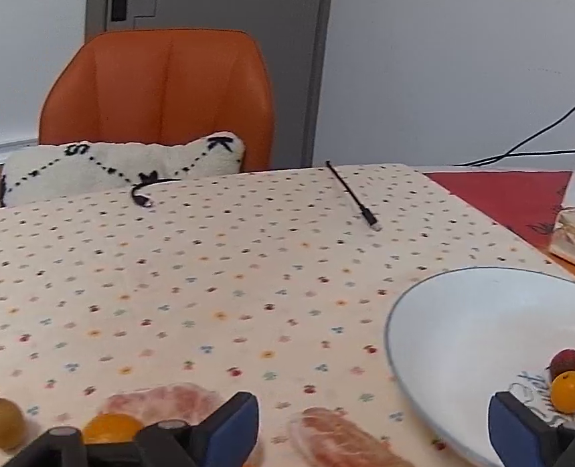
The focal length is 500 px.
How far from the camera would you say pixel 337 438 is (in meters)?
0.219

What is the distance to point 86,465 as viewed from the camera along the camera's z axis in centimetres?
8.0

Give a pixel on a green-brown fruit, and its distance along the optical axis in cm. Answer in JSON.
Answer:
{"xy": [3, 422], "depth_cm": 21.4}

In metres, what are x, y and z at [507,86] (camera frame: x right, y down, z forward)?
(0.504, -0.360, 1.061)

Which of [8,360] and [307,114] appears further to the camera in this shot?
[307,114]

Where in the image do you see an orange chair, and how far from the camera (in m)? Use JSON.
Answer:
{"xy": [160, 91], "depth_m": 0.977}

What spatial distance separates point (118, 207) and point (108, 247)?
0.091 metres

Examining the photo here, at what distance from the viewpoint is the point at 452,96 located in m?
1.241

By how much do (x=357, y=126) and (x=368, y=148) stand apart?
0.345 ft

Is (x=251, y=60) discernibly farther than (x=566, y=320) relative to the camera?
Yes

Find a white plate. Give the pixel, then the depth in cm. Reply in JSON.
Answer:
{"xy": [468, 332], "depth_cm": 31.2}

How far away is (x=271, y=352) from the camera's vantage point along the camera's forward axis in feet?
1.012

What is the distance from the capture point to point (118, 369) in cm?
28.5

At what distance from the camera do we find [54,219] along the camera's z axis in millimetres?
477

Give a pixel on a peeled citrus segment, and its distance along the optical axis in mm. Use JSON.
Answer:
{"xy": [355, 455], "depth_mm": 209}

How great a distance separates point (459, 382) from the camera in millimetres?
277

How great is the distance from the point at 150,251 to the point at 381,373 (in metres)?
0.231

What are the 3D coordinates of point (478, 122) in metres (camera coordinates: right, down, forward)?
(0.469, -0.290, 1.170)

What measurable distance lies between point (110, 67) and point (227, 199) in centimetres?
59.1

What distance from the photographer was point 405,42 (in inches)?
54.90

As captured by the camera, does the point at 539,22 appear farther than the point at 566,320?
Yes

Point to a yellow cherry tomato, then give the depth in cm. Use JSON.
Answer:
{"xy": [570, 392], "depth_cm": 24.1}
